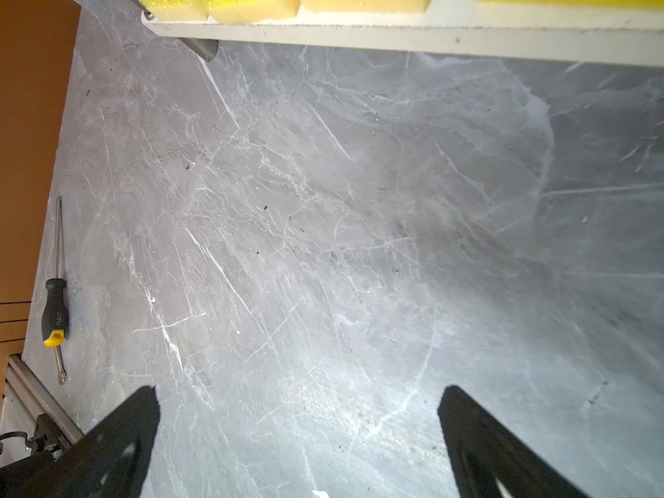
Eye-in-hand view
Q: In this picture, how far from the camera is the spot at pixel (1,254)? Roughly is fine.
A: Roughly 0.45 m
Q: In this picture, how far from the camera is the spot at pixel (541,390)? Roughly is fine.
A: Roughly 0.15 m
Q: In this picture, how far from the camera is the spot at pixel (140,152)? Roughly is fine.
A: Roughly 0.34 m
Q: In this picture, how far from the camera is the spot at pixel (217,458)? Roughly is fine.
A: Roughly 0.24 m
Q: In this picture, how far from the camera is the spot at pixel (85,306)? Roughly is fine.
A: Roughly 0.38 m
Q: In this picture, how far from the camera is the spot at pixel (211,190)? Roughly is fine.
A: Roughly 0.28 m
